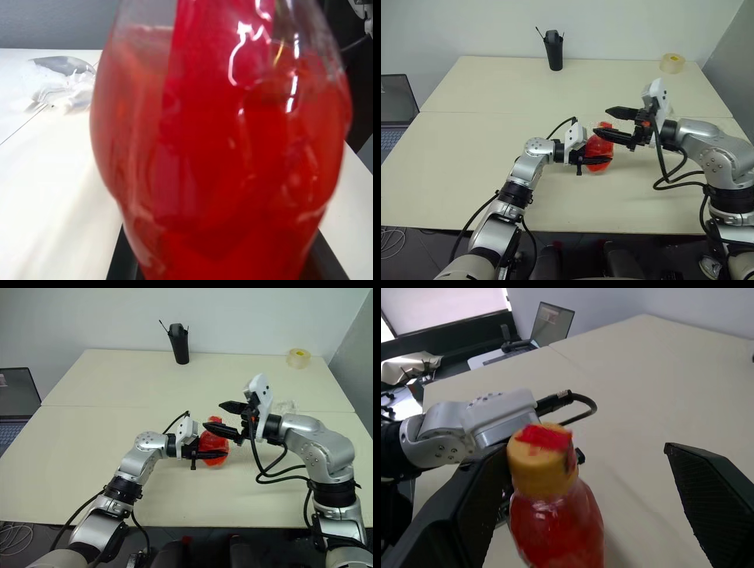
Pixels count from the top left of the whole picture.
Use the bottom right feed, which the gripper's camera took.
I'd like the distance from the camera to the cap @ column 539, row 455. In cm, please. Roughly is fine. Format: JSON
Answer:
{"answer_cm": 9}
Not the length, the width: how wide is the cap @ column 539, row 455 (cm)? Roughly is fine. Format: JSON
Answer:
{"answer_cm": 3}
